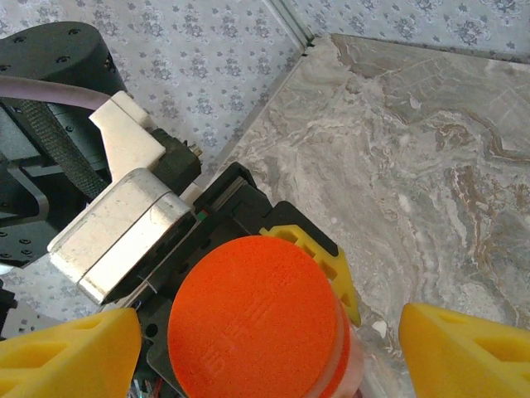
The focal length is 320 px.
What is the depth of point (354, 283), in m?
0.471
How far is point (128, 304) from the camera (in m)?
0.154
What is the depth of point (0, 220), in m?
0.194
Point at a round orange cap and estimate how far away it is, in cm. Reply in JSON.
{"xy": [252, 332], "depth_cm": 8.6}
